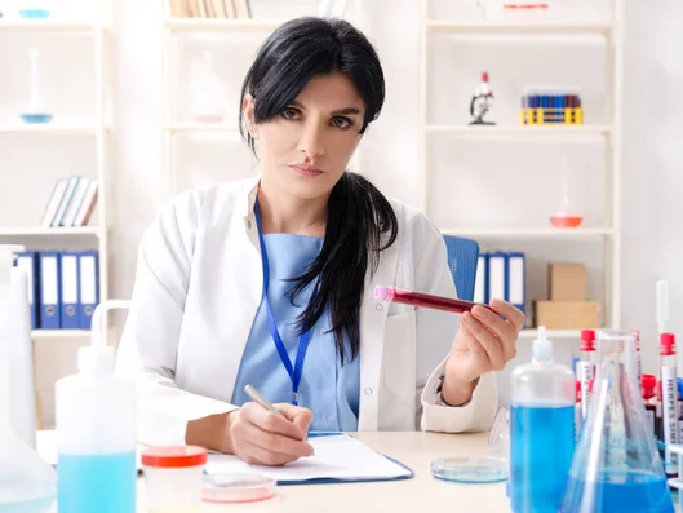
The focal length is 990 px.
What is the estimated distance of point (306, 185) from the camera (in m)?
1.77

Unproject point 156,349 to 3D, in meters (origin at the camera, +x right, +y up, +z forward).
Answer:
(-0.32, -0.16, 1.74)

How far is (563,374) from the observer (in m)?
1.04

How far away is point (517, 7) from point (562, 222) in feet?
2.82

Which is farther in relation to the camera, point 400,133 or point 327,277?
point 400,133

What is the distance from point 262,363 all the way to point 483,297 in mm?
2051

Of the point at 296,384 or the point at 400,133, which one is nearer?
the point at 296,384

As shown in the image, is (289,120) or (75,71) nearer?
(289,120)

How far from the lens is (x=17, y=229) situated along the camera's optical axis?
3.77m

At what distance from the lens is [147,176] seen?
13.1 ft

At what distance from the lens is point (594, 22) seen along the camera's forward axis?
148 inches

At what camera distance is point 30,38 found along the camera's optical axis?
395 centimetres

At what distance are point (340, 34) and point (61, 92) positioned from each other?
2.45 metres

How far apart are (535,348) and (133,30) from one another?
3.23 meters

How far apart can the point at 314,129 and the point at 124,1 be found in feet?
8.20

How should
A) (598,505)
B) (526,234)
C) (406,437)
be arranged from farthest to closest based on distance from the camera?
(526,234) → (406,437) → (598,505)

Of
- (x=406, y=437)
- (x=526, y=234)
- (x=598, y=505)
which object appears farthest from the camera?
(x=526, y=234)

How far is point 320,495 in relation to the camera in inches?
46.9

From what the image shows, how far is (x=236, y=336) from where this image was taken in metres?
1.80

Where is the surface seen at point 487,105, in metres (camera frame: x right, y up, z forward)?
(0.56, 0.58, 3.83)

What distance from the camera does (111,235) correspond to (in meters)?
3.98

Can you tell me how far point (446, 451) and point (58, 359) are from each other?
9.36 ft

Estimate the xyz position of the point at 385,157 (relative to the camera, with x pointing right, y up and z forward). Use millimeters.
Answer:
(178, 403, 4014)
